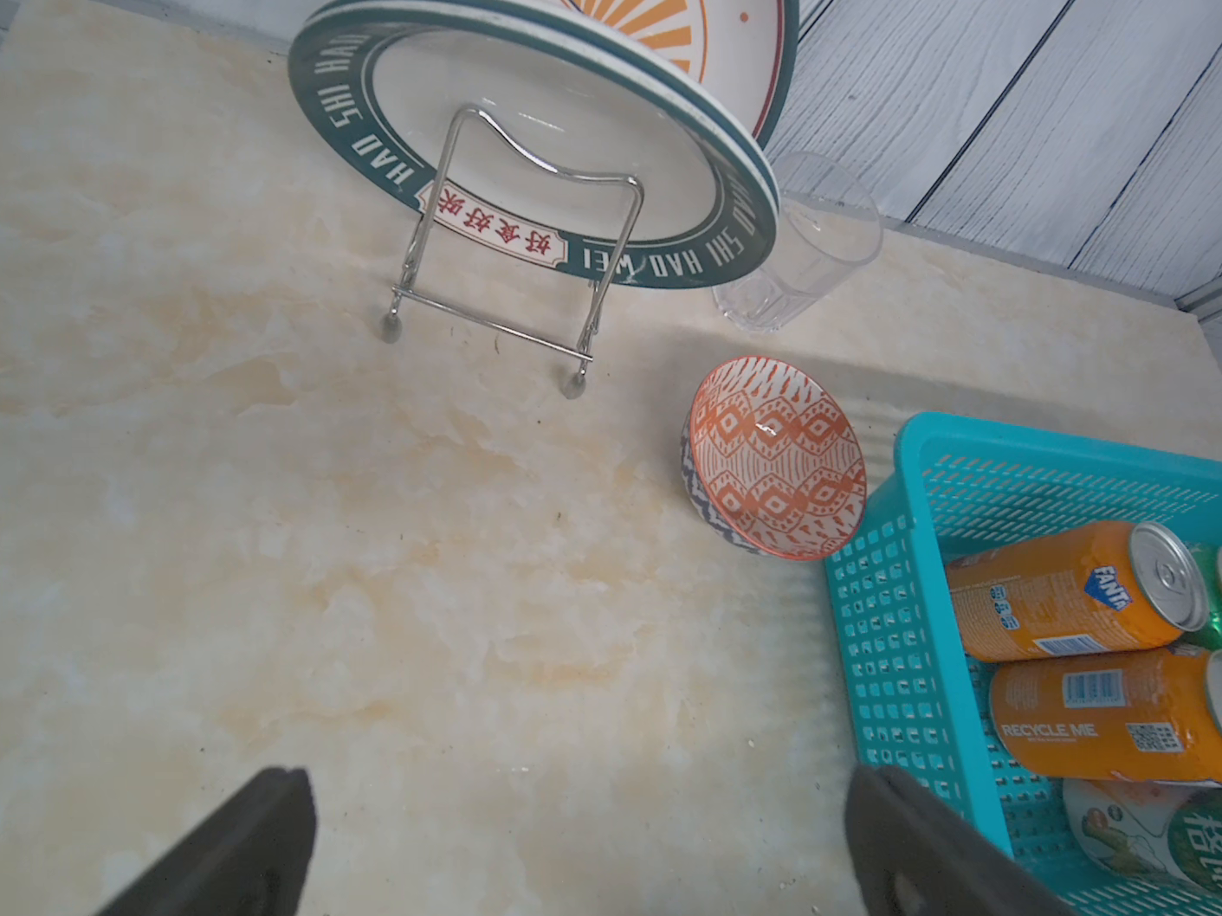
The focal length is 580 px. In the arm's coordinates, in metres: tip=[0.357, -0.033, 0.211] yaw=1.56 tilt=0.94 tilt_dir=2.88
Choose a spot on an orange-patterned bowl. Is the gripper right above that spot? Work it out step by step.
Orange-patterned bowl: pixel (771, 449)
Where the gripper would land: (420, 751)
Offset right in the image ~ 0.201 m
Offset up in the image ~ 0.161 m
Image right, in the arm's axes = (cos(yaw), sin(yaw)) = (cos(1.56), sin(1.56)) = (0.011, 1.000)
Image up, in the arm's axes = (-sin(yaw), cos(yaw)) = (-1.000, 0.011)
Move = offset right * image right + offset up * image up = 0.201 * (0.011, 1.000) + 0.161 * (-1.000, 0.011) = (-0.159, 0.203) m
New position = tip + move = (0.357, -0.033) + (-0.159, 0.203) = (0.198, 0.170) m
Length of the move = sqrt((-0.159)**2 + 0.203**2) = 0.258 m
Lined up (within 0.02 m)? 0.258 >= 0.02, so no
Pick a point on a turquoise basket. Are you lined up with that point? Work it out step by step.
Turquoise basket: pixel (990, 485)
Where the gripper would land: (420, 751)
Offset right in the image ~ 0.313 m
Offset up in the image ~ 0.133 m
Image right, in the arm's axes = (cos(yaw), sin(yaw)) = (cos(1.56), sin(1.56)) = (0.011, 1.000)
Image up, in the arm's axes = (-sin(yaw), cos(yaw)) = (-1.000, 0.011)
Move = offset right * image right + offset up * image up = 0.313 * (0.011, 1.000) + 0.133 * (-1.000, 0.011) = (-0.130, 0.314) m
New position = tip + move = (0.357, -0.033) + (-0.130, 0.314) = (0.227, 0.281) m
Length of the move = sqrt((-0.130)**2 + 0.314**2) = 0.340 m
Lined up (within 0.02 m)? 0.340 >= 0.02, so no
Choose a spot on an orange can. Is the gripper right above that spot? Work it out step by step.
Orange can: pixel (1100, 586)
Where the gripper would land: (420, 751)
Offset right in the image ~ 0.327 m
Offset up in the image ~ 0.072 m
Image right, in the arm's axes = (cos(yaw), sin(yaw)) = (cos(1.56), sin(1.56)) = (0.011, 1.000)
Image up, in the arm's axes = (-sin(yaw), cos(yaw)) = (-1.000, 0.011)
Move = offset right * image right + offset up * image up = 0.327 * (0.011, 1.000) + 0.072 * (-1.000, 0.011) = (-0.068, 0.328) m
New position = tip + move = (0.357, -0.033) + (-0.068, 0.328) = (0.289, 0.295) m
Length of the move = sqrt((-0.068)**2 + 0.328**2) = 0.335 m
Lined up (within 0.02 m)? 0.335 >= 0.02, so no
